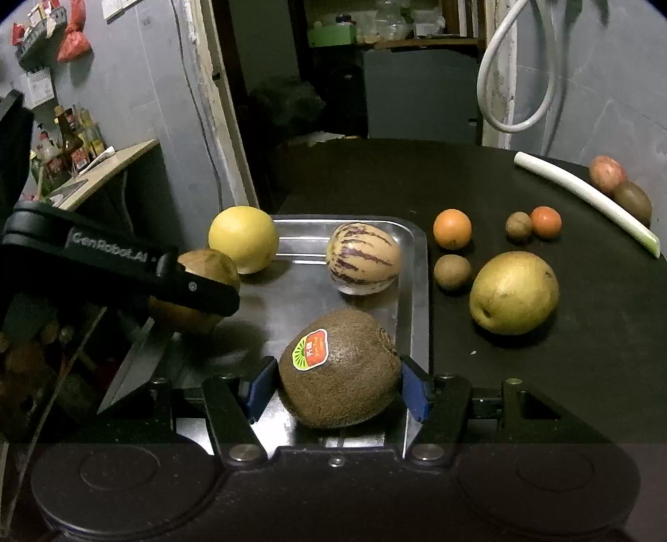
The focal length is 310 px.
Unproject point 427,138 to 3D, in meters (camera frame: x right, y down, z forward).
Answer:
(0.330, -0.552, 1.048)

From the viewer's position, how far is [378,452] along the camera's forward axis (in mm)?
56

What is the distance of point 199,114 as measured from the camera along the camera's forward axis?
73.5cm

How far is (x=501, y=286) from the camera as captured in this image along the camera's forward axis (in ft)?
0.548

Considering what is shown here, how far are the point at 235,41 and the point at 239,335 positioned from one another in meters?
0.933

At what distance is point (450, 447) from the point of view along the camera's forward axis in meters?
0.056

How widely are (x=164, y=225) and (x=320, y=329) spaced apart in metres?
1.156

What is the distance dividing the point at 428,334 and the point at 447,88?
1.059 m

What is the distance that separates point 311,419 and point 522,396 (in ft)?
0.271

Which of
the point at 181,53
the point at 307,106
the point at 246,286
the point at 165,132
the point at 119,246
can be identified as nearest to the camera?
the point at 119,246

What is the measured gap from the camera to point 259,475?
48 millimetres

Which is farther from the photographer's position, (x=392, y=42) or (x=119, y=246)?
(x=392, y=42)

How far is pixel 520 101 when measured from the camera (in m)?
0.556

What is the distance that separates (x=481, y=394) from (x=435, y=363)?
4.12 inches

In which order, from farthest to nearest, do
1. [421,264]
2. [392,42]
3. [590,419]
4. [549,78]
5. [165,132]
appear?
[392,42] > [165,132] > [549,78] > [421,264] > [590,419]

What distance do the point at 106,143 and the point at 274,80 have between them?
1.104m

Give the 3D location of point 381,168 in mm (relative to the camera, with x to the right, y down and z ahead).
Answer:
(56, -157, 397)

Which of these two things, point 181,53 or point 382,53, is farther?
point 382,53

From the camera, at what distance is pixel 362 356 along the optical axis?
0.122 metres

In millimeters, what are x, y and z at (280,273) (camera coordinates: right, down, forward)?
(-50, -10, 266)

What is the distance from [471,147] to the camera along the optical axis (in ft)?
1.433

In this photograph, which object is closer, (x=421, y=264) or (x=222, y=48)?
(x=421, y=264)

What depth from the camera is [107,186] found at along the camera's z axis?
785 mm
